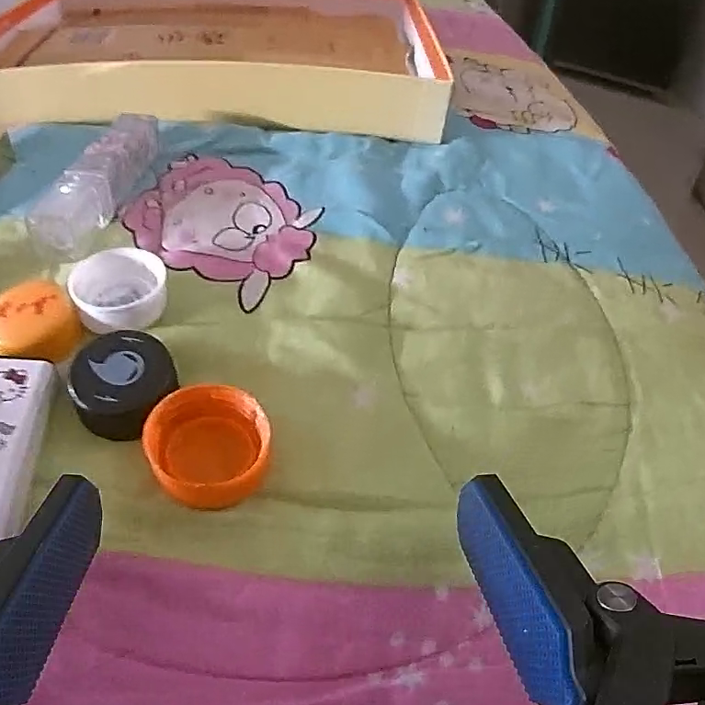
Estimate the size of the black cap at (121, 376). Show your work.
Real span ≈ 3.1 cm
Edge pixels: (84, 425), (153, 336)
Apparent span = √((153 − 84)² + (425 − 336)²) = 113 px
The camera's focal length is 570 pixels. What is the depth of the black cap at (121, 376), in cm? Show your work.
Depth = focal length × real span / apparent span = 570 × 3.1 / 113 = 15.6 cm
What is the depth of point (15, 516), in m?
0.121
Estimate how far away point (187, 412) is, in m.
0.143
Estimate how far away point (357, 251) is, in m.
0.200
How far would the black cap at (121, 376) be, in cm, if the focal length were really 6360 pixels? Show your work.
Depth = focal length × real span / apparent span = 6360 × 3.1 / 113 = 174.5 cm
